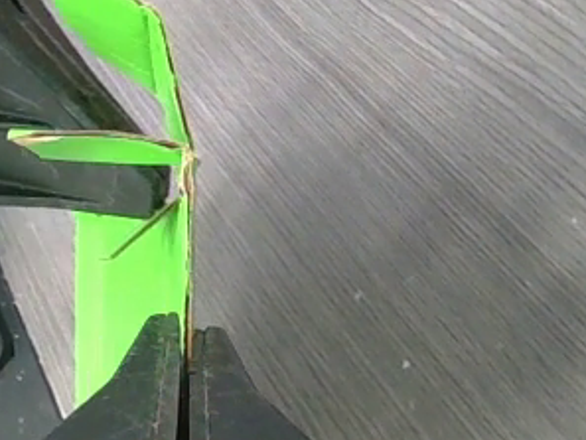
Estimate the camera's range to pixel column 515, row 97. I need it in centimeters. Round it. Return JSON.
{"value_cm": 29}
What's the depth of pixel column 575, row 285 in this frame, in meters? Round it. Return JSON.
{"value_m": 0.27}
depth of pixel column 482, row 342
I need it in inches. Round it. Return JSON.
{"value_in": 11}
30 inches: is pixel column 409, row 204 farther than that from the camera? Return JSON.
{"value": false}
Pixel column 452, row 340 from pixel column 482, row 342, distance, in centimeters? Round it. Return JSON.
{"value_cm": 1}
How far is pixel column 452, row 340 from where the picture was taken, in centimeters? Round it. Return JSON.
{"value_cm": 29}
